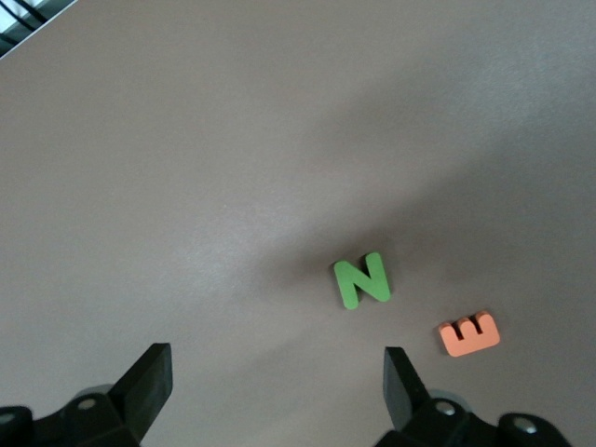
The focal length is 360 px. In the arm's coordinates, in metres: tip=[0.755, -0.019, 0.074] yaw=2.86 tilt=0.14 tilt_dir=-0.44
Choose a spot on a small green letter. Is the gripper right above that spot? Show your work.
Small green letter: at (375, 284)
Spot straight below the gripper: (301, 313)
Gap right in the image ≈ 0.048 m
Gap up in the image ≈ 0.021 m
Image right, in the arm's axes = (cos(yaw), sin(yaw)) = (cos(2.86), sin(2.86)) = (-0.961, 0.278)
Image up, in the arm's axes = (-sin(yaw), cos(yaw)) = (-0.278, -0.961)
Move = gap right × image right + gap up × image up = 0.048 × (-0.961, 0.278) + 0.021 × (-0.278, -0.961) = (-0.052, -0.007) m
New position = tip + move = (0.755, -0.019) + (-0.052, -0.007) = (0.703, -0.026) m
Length of the move = √((-0.052)² + (-0.007)²) = 0.052 m
Lined up (within 0.02 m)? 0.052 ≥ 0.02, so no
